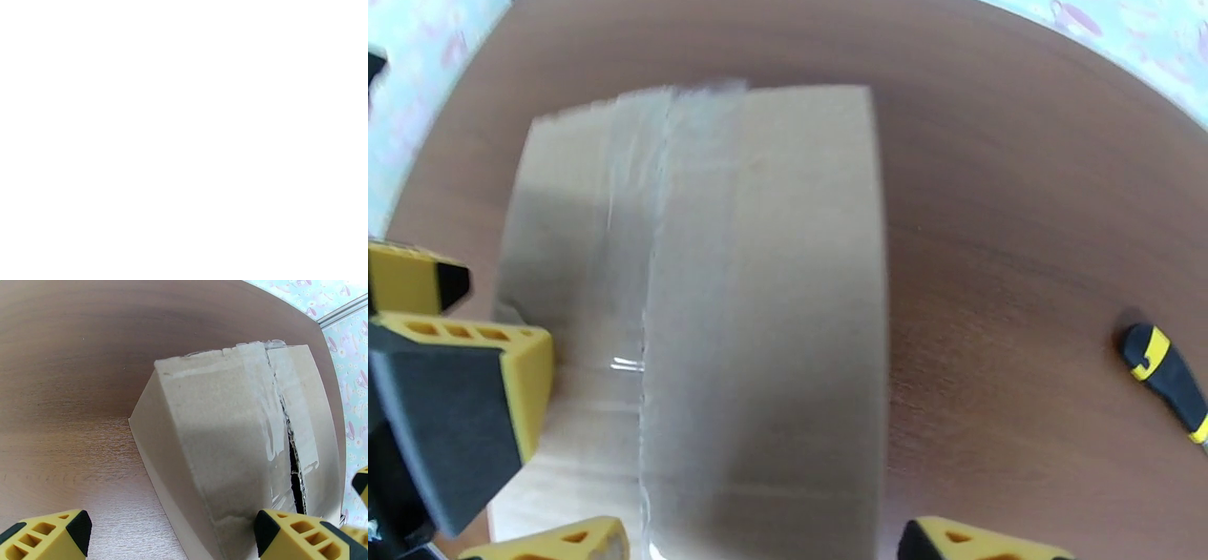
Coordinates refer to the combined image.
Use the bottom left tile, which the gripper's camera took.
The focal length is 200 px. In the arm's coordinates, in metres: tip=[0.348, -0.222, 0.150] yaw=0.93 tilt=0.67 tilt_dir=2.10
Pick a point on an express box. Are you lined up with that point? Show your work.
Express box: at (230, 427)
Spot straight below the gripper: (140, 479)
Gap right in the image ≈ 0.018 m
Gap up in the image ≈ 0.046 m
Image right, in the arm's axes = (cos(yaw), sin(yaw)) = (cos(0.93), sin(0.93)) = (0.598, 0.802)
Image up, in the arm's axes = (-sin(yaw), cos(yaw)) = (-0.802, 0.598)
Move = gap right × image right + gap up × image up = 0.018 × (0.598, 0.802) + 0.046 × (-0.802, 0.598) = (-0.026, 0.042) m
Goal = tip + move = (0.348, -0.222) + (-0.026, 0.042) = (0.322, -0.180) m
Distance to move = √((-0.026)² + 0.042²) = 0.049 m
Lined up (within 0.02 m)? 0.049 ≥ 0.02, so no
